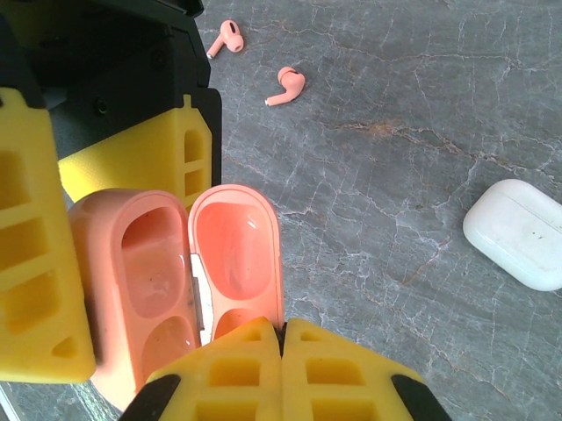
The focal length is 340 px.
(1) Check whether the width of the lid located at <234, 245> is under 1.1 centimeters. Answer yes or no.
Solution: No
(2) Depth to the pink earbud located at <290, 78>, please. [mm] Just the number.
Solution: 239
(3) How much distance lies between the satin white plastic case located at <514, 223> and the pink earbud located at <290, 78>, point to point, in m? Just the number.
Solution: 0.165
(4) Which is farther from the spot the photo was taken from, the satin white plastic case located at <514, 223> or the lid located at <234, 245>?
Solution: satin white plastic case
